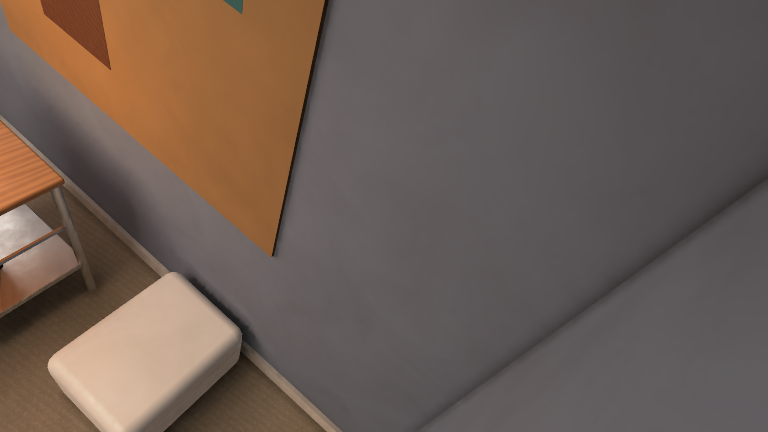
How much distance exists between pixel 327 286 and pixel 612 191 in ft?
3.167

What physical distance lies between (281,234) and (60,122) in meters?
1.365

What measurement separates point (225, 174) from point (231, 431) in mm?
1273

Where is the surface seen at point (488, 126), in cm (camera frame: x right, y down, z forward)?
(18.7, -16.1, 87.2)

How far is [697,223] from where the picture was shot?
2.451 ft

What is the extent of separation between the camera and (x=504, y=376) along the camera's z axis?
1.171 m

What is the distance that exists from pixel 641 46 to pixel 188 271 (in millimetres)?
2075

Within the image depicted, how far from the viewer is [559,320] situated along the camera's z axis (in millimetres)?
1030

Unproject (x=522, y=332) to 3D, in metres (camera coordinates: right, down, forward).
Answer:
(0.319, 0.268, 1.119)

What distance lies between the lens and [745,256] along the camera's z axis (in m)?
0.563

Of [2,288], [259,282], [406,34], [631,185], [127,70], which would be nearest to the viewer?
[631,185]

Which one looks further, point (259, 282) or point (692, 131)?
point (259, 282)

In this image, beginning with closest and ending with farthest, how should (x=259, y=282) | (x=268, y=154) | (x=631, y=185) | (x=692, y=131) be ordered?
(x=692, y=131) → (x=631, y=185) → (x=268, y=154) → (x=259, y=282)

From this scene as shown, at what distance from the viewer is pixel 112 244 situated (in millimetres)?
2498

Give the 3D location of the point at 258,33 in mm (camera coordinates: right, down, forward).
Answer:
(-277, -403, 1074)

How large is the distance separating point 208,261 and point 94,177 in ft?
2.578

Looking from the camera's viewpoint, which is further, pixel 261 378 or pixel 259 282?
pixel 261 378

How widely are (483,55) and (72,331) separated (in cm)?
225.3

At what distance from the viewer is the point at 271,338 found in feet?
6.843

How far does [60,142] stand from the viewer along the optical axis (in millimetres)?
2313

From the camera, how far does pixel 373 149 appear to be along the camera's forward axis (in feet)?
3.540

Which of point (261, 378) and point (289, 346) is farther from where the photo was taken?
point (261, 378)

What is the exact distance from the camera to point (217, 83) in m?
1.269
